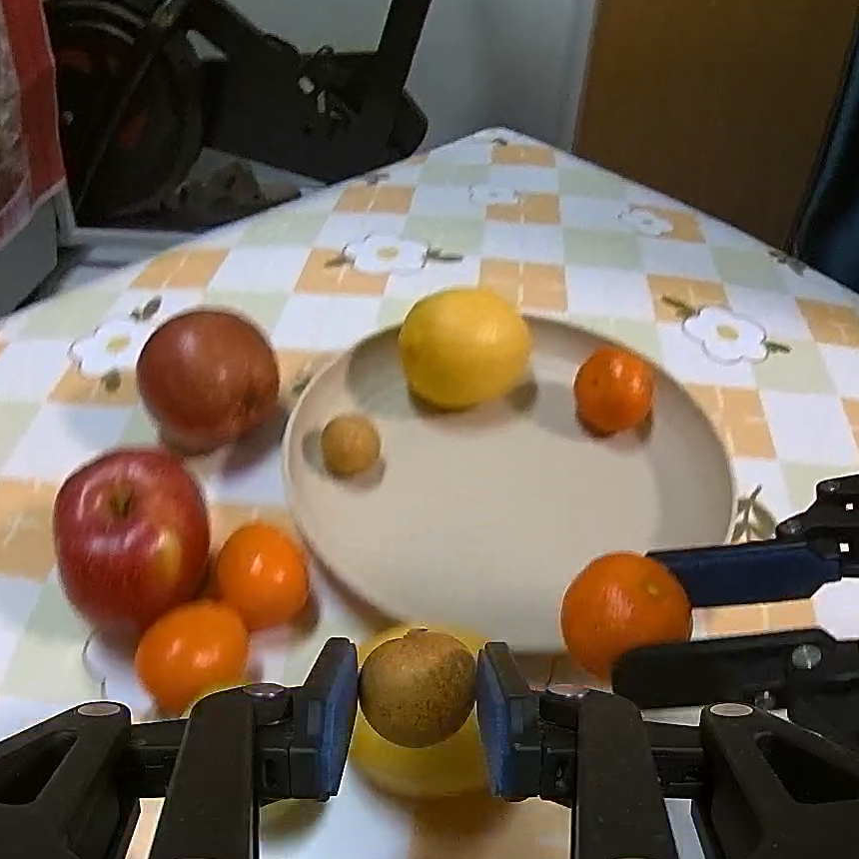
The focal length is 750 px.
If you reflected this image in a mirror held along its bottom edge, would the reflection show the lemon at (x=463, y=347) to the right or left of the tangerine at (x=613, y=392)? Left
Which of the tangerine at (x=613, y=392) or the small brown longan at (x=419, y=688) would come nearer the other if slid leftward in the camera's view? The tangerine
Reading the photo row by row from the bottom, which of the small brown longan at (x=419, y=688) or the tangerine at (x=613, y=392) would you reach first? The small brown longan
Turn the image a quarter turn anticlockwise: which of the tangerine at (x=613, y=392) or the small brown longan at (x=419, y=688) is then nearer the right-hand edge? The small brown longan
